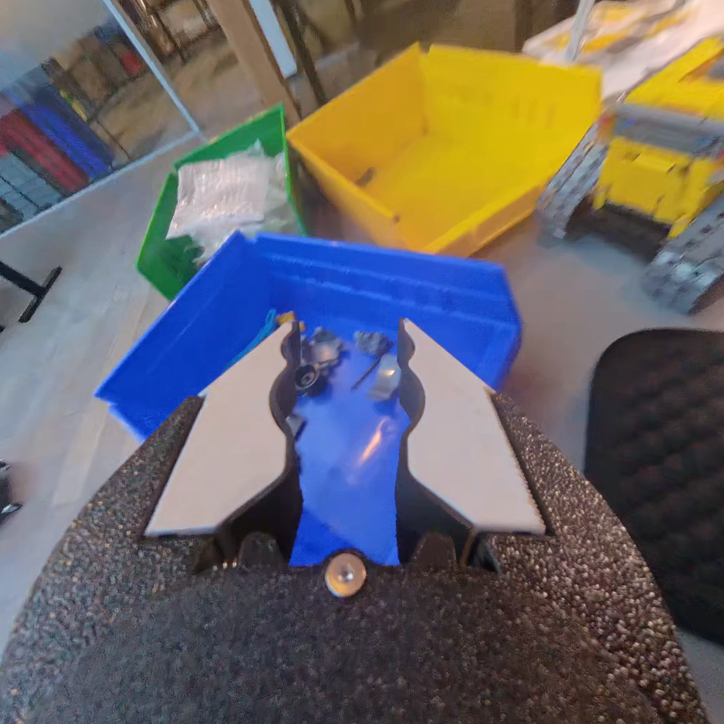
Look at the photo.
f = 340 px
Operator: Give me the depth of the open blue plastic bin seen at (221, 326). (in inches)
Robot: Estimated at 14.5 inches.
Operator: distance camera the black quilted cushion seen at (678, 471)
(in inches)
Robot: It's about 7.9 inches away.
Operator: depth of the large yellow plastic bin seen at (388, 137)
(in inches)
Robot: Looks like 19.7 inches.
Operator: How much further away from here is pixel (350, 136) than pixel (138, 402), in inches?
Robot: Estimated 6.1 inches.
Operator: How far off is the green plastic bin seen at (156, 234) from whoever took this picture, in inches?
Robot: Maybe 17.6 inches.
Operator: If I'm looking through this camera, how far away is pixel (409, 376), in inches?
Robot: Maybe 4.2 inches.
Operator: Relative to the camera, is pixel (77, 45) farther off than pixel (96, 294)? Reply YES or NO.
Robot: YES
